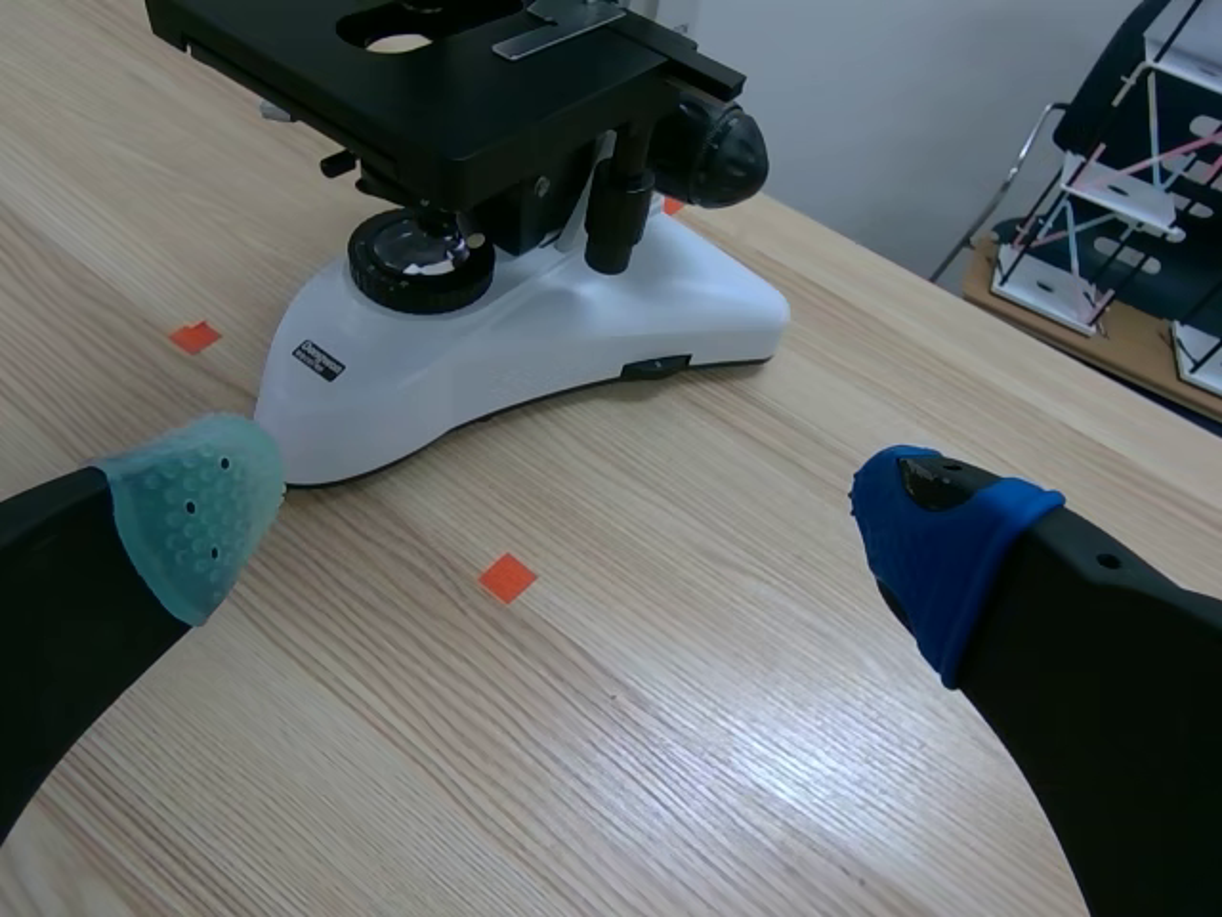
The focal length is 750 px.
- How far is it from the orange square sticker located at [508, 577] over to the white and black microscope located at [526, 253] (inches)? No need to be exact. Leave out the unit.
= 6
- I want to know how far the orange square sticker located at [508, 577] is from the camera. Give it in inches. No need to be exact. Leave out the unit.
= 14
